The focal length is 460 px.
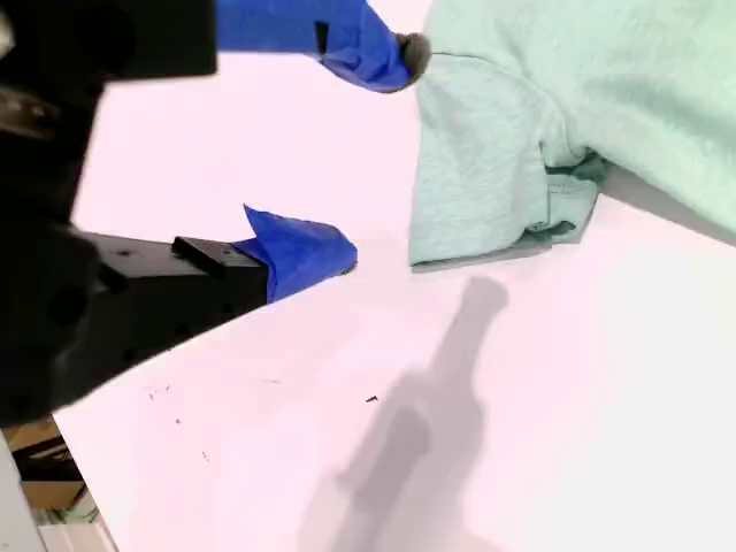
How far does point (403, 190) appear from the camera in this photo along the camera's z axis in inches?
6.35

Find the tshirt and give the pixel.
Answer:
(495,173)

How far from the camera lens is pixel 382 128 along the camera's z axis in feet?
0.564
